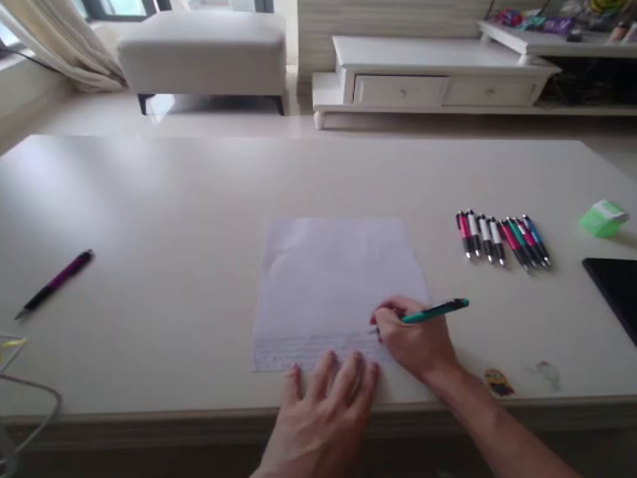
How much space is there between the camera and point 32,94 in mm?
1724

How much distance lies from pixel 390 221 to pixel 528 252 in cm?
20.4

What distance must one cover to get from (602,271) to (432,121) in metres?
1.724

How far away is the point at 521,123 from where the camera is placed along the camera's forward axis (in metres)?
1.972

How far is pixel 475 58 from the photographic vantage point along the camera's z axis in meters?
1.559

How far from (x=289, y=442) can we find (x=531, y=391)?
0.243 meters

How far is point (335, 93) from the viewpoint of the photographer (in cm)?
165.8

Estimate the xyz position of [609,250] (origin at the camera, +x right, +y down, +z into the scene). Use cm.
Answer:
(41.6, 2.2, 52.9)

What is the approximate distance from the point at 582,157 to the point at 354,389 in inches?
35.49

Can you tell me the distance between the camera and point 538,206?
1.012 metres

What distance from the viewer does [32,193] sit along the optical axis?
1.711 metres

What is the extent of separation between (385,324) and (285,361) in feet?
0.389

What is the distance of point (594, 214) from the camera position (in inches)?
21.97

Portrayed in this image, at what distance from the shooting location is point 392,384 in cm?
37.9

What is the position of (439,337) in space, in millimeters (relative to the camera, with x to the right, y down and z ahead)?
(116, 124, 363)

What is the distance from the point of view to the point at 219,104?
71.33 inches

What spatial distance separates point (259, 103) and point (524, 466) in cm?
191.6

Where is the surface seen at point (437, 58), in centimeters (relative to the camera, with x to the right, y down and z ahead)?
(49.8, -100.1, 155.4)
